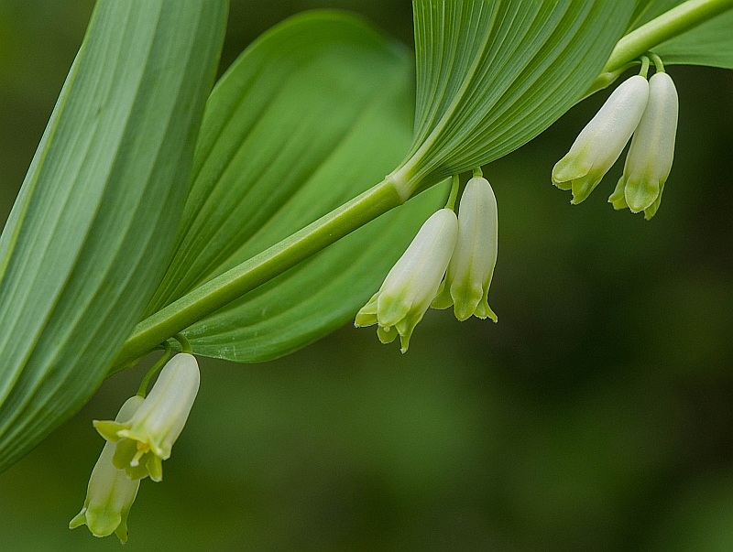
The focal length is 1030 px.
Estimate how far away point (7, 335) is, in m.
0.11
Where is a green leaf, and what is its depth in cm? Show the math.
Location: (293, 178)
Edges: (238, 360), (348, 16)
Apparent size = √((348 − 238)² + (360 − 16)²) = 361 px
Actual size ≈ 5.4 cm
Distance from the camera = focal length × actual size ÷ apparent size = 1030 × 5.4 ÷ 361 = 15.4 cm
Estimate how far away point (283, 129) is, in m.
0.16
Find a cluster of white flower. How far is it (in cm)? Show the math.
Location: (138, 447)
Edges: (89, 529), (191, 355)
Apparent size = √((191 − 89)² + (529 − 355)²) = 202 px
Actual size ≈ 2.3 cm
Distance from the camera = focal length × actual size ÷ apparent size = 1030 × 2.3 ÷ 202 = 11.7 cm
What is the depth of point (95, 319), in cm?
10.7
